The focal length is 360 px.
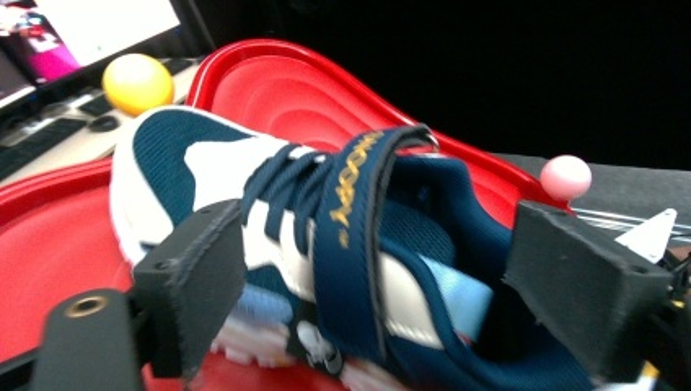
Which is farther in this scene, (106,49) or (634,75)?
(106,49)

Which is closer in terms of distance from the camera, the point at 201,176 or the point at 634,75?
the point at 201,176

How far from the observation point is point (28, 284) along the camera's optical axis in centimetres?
15.0

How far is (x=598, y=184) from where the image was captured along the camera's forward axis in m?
1.491

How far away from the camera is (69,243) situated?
163 mm

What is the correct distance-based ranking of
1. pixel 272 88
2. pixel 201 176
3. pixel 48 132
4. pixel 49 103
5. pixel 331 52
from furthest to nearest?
pixel 331 52 → pixel 49 103 → pixel 48 132 → pixel 272 88 → pixel 201 176

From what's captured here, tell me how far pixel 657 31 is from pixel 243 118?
1463mm

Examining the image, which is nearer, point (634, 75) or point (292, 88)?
point (292, 88)

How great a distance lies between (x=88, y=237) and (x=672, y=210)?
0.559m

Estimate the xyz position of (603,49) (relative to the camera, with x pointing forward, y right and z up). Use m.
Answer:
(1.214, 0.893, 0.507)

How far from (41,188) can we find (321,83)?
0.191 m

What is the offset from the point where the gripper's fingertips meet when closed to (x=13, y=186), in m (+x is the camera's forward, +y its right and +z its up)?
(0.046, -0.161, 0.012)

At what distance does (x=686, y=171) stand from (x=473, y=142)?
32.37 inches

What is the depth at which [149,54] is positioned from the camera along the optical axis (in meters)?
1.704

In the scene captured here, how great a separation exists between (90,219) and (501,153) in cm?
170.7

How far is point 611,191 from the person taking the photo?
1.458m

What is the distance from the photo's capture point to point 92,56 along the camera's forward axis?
139.3 cm

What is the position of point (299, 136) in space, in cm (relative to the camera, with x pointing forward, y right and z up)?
(24.8, -3.3, 4.2)

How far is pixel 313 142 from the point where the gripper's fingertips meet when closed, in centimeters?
14.5

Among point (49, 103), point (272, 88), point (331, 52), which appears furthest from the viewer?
point (331, 52)

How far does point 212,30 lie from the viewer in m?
1.795

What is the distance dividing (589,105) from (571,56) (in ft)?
0.722

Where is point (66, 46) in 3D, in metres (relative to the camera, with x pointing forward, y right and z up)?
(1.310, -1.045, 0.558)

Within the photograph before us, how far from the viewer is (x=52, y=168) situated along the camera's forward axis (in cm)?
103.5

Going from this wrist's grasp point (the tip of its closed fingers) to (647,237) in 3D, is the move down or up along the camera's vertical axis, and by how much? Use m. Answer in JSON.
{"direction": "down", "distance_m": 0.043}

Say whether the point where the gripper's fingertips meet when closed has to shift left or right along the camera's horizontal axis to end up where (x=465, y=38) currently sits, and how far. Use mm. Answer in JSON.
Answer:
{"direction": "right", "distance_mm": 462}

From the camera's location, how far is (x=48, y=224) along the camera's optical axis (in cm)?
16.4
